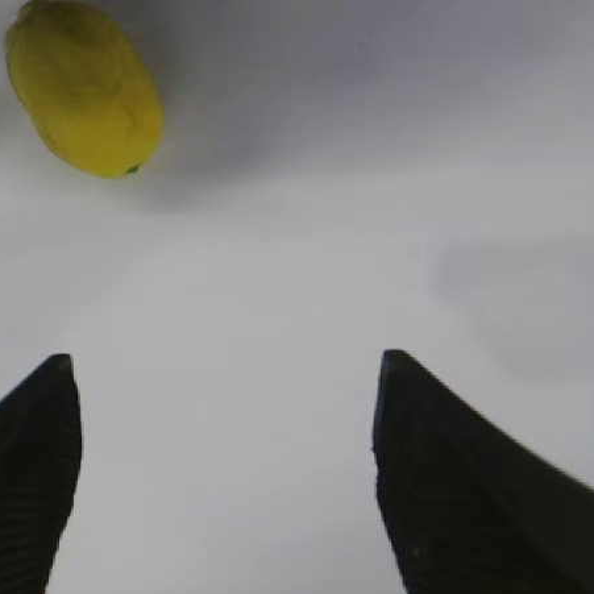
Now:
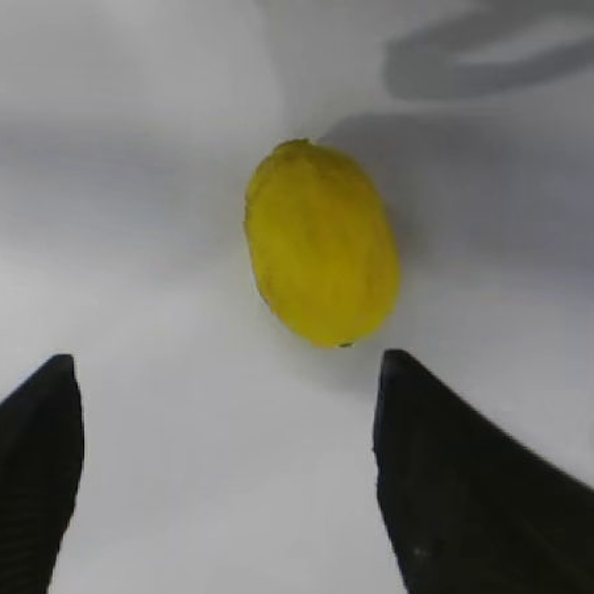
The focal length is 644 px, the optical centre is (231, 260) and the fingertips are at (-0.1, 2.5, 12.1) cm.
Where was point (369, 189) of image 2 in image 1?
[109, 28]
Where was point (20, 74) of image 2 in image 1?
out of view
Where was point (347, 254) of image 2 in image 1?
[106, 94]
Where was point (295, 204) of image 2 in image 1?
[47, 61]
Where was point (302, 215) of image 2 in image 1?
[58, 69]
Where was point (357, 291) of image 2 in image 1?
[128, 126]
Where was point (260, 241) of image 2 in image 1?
[31, 101]
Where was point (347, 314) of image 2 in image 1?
[125, 147]
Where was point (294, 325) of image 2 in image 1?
[84, 167]
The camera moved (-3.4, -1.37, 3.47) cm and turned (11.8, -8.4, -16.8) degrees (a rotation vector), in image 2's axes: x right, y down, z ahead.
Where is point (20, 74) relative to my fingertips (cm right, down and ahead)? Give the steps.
In image 1: out of view, so can't triangulate
Depth by eye ≈ 27.3 cm
Right of the camera = (x − centre x) × depth ÷ focal length = (20 − 231) × 27.3 ÷ 644 = -8.9 cm
Down from the camera = (y − centre y) × depth ÷ focal length = (74 − 260) × 27.3 ÷ 644 = -7.9 cm
From the fingertips = (right, down, depth) − fingertips = (-8.9, -7.9, 27.3) − (-0.1, 2.5, 12.1) = (-8.8, -10.4, 15.2) cm
Between the fingers? no
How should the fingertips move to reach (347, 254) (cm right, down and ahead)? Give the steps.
In image 1: (106, 94)
Lens distortion: small
Corrected for the turn = (106, 94) rotated by (-11.8, 8.4, 16.8) degrees = (235, 216)
Disparity in x = 235 − 347 = -112 px
Pixels from centre = 235 − 231 = 4 px
Depth = (focal length × move right − pixels from centre × move ahead) ÷ disparity = (644 × (-3.4) − 4 × 3.47) ÷ (-112) = (-2189.6 − 13.88) ÷ (-112) = -2203.48 ÷ (-112) = 19.7 cm
Right of the camera = (x − centre x) × depth ÷ focal length = (347 − 231) × 19.7 ÷ 644 = 3.5 cm
Down from the camera = (y − centre y) × depth ÷ focal length = (254 − 260) × 19.7 ÷ 644 = -0.2 cm
From the fingertips = (right, down, depth) − fingertips = (3.5, -0.2, 19.7) − (-0.1, 2.5, 12.1) = (3.6, -2.7, 7.6) cm
Between the fingers? no
